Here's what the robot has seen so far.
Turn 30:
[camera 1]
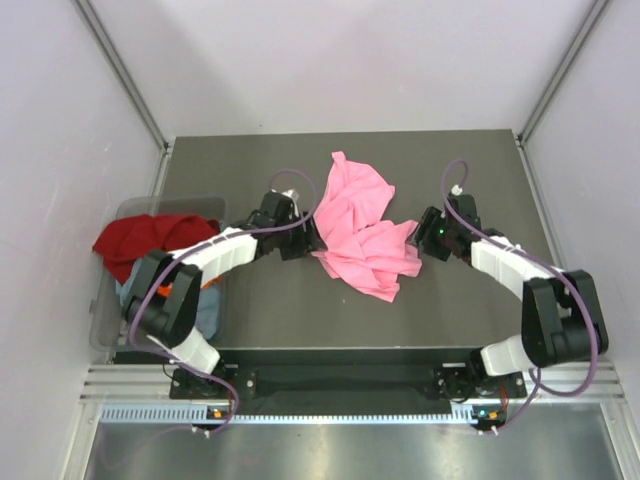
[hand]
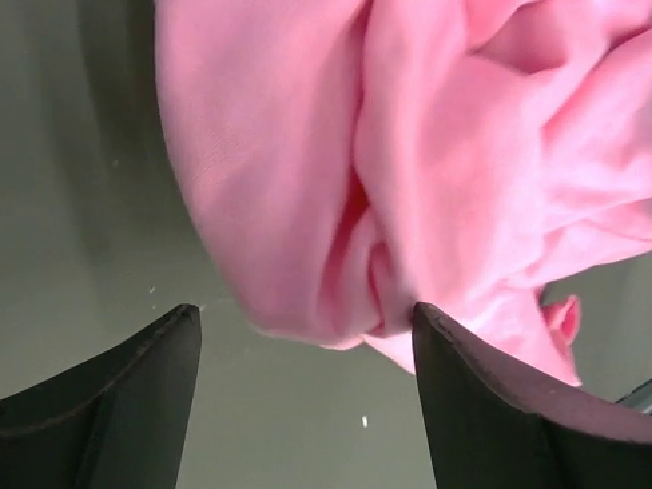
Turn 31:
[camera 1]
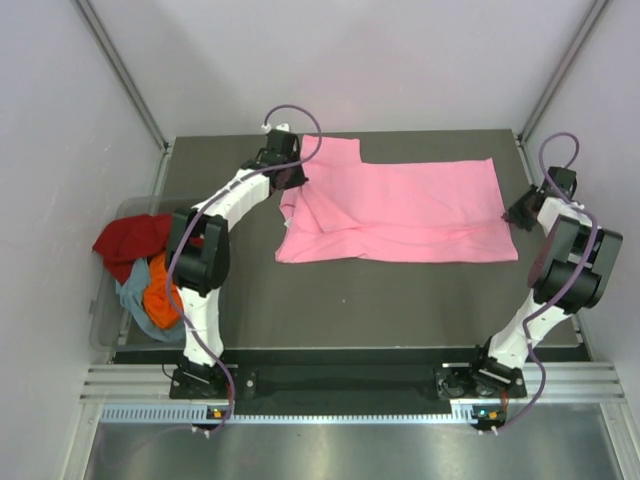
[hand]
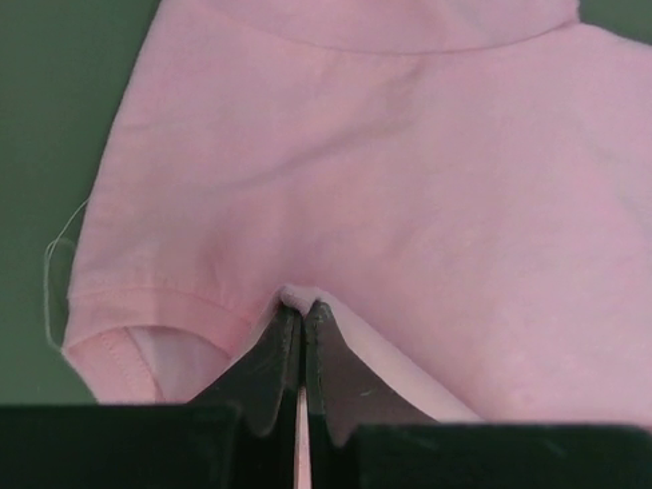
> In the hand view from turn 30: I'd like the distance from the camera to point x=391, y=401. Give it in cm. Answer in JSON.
{"estimate_cm": 27.7}
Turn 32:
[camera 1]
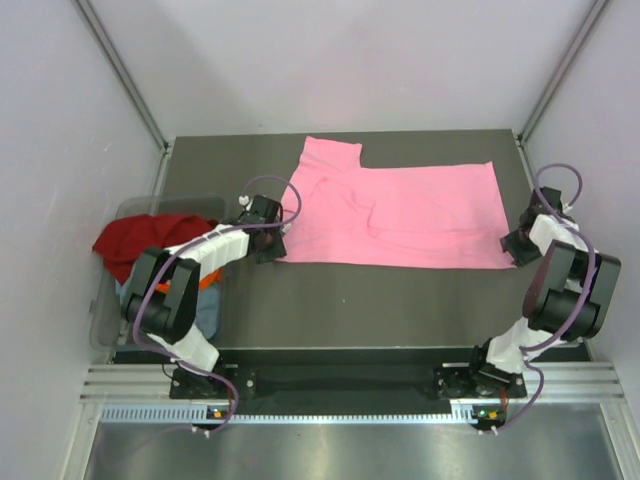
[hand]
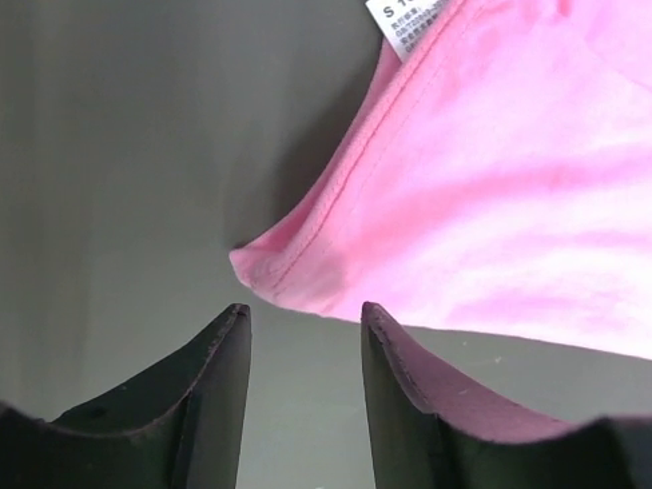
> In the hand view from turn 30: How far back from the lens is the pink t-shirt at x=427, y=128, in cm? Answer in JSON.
{"estimate_cm": 17.0}
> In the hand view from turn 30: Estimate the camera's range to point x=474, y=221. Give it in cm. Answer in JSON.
{"estimate_cm": 17.6}
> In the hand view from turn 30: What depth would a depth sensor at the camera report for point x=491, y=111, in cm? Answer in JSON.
{"estimate_cm": 17.7}
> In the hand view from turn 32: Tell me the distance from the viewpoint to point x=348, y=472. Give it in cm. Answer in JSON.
{"estimate_cm": 22.0}
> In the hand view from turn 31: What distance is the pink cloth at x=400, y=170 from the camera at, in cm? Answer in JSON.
{"estimate_cm": 25.3}
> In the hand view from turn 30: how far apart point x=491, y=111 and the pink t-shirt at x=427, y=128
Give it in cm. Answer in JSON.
{"estimate_cm": 2.5}
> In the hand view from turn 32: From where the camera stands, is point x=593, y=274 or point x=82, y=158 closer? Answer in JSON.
{"estimate": "point x=82, y=158"}
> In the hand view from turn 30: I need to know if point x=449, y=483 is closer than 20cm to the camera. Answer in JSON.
{"estimate": true}
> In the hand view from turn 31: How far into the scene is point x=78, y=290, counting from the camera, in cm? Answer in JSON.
{"estimate_cm": 20.8}
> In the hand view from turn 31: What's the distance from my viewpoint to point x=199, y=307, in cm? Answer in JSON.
{"estimate_cm": 22.6}
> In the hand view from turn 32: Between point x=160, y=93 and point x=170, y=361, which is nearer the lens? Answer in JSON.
{"estimate": "point x=170, y=361"}
